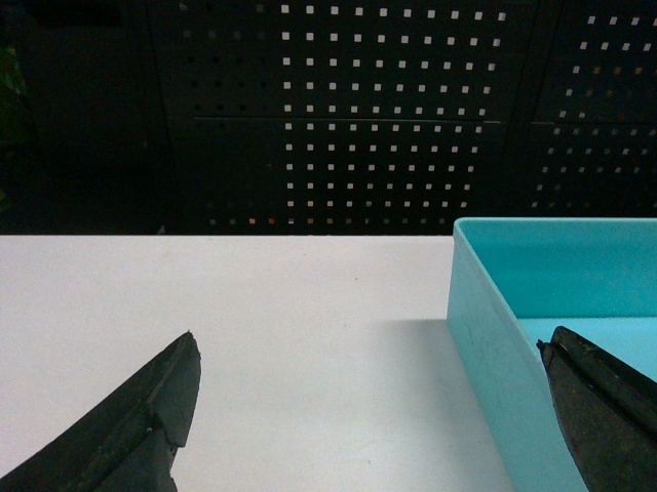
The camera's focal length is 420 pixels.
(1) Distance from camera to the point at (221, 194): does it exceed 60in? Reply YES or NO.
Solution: NO.
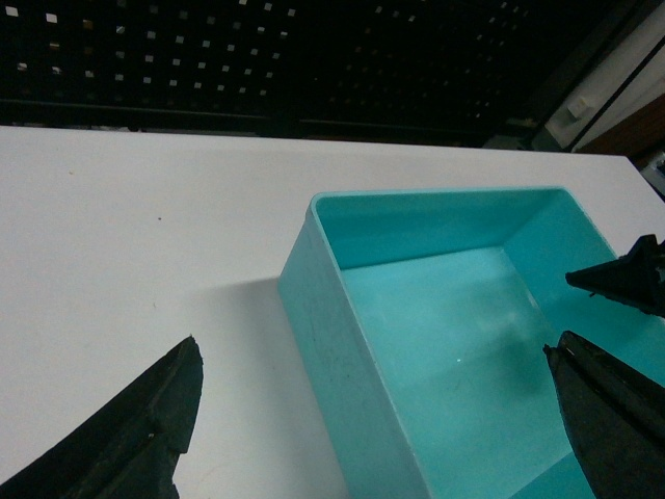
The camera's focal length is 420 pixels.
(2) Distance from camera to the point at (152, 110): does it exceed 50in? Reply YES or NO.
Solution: NO.
